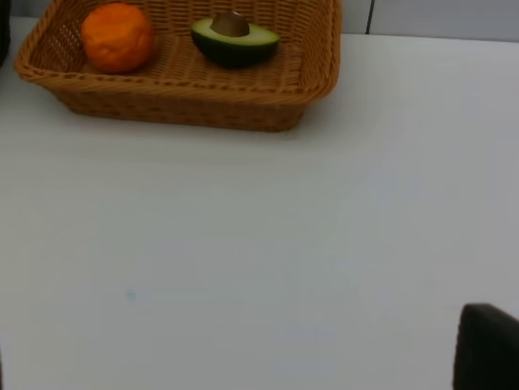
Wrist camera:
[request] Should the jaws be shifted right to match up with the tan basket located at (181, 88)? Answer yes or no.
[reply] no
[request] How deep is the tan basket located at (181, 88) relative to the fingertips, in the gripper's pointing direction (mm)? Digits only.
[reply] 393
